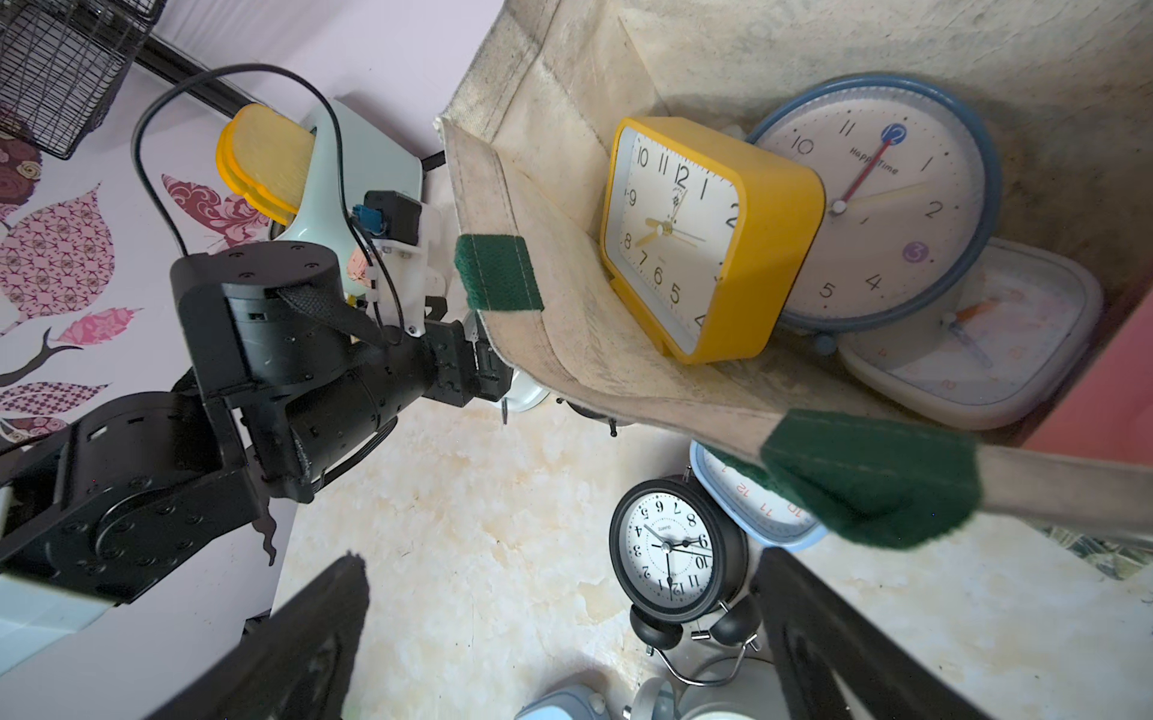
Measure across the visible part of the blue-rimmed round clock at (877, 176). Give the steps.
Physical size ~ 11.9 cm
Endpoints: (859, 77), (904, 316)
Apparent size = sqrt((904 - 859)**2 + (316 - 77)**2) = 243 px
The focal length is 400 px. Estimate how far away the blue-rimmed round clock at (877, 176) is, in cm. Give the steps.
Depth = focal length * physical size / apparent size = 400 * 11.9 / 243 = 19.6 cm
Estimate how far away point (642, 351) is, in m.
0.247
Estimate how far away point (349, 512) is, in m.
0.562
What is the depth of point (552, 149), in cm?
26.0
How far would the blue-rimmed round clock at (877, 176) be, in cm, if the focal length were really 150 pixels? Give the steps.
Depth = focal length * physical size / apparent size = 150 * 11.9 / 243 = 7.3 cm
